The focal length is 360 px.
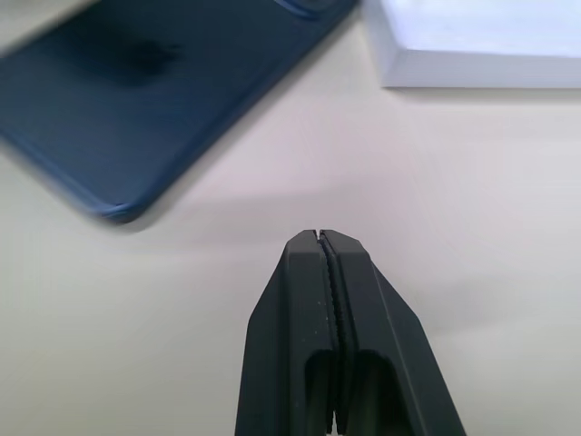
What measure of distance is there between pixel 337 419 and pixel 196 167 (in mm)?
85

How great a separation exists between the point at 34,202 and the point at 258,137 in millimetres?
72

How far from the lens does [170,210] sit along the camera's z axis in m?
0.11

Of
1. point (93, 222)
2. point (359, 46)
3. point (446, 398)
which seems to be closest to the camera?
point (446, 398)

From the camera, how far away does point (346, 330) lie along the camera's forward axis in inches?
2.41

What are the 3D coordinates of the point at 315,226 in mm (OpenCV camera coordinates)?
(9, 3, 111)

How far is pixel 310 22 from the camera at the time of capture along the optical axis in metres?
0.15

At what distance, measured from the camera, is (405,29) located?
15.3 cm

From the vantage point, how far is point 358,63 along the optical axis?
14.8 centimetres

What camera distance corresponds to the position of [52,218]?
10.4cm

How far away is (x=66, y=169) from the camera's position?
10.9cm

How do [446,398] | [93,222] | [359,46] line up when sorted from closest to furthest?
[446,398]
[93,222]
[359,46]

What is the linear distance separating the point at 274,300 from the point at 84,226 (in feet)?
0.23

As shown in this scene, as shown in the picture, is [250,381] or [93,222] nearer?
[250,381]

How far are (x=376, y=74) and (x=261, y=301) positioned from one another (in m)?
0.12

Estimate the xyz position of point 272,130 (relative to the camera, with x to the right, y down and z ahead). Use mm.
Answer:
(-5, -31, 129)

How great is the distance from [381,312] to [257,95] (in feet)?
0.33

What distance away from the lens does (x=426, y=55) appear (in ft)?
0.49

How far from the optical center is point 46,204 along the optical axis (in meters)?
0.10

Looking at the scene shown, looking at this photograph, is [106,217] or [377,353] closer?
[377,353]

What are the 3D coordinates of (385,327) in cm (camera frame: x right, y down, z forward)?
(1.7, 1.9, 6.1)

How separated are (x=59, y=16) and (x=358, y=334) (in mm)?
155

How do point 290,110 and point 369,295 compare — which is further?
point 290,110
